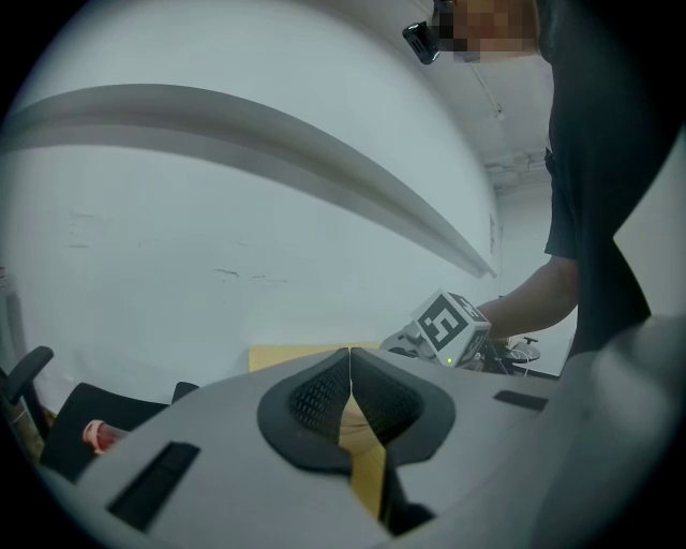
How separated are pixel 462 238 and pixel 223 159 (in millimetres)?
1496

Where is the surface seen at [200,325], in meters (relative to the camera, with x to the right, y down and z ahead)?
(-0.467, 0.172, 0.408)

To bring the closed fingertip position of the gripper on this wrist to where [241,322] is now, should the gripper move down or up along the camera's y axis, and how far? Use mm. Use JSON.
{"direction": "down", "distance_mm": 116}

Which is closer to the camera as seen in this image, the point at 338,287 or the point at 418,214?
the point at 338,287

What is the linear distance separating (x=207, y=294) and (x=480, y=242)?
211.4 cm

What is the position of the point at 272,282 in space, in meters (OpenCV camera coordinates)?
(-0.253, 0.035, 0.537)

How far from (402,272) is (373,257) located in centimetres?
24.3

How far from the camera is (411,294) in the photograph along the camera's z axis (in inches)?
38.14

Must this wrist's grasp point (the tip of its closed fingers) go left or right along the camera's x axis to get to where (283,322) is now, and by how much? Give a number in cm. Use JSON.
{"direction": "left", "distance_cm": 23.6}

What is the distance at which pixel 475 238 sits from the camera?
4.120 feet

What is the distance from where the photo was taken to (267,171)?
1.620 ft

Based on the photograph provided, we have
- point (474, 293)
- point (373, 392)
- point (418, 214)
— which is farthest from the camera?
point (474, 293)

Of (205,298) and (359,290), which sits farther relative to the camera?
(359,290)

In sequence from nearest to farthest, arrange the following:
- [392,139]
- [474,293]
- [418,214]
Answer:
[392,139] < [418,214] < [474,293]

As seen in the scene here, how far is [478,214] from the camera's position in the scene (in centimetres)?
136.1

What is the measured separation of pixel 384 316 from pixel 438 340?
69.2cm

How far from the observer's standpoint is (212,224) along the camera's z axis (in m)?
0.418

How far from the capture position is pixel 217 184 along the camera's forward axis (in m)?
0.409

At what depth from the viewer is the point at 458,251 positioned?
1390mm

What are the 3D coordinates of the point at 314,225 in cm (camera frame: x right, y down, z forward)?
(-11.9, -18.3, 61.1)

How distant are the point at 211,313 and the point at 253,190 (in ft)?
1.428

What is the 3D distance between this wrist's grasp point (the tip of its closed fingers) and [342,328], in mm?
626

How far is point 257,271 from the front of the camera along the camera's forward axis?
1.666 feet

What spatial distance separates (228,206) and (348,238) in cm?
47.7

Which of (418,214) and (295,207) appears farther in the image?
(418,214)

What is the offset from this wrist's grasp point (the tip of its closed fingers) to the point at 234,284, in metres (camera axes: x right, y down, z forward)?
(-0.370, -0.014, 0.358)

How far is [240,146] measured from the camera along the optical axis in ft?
1.404
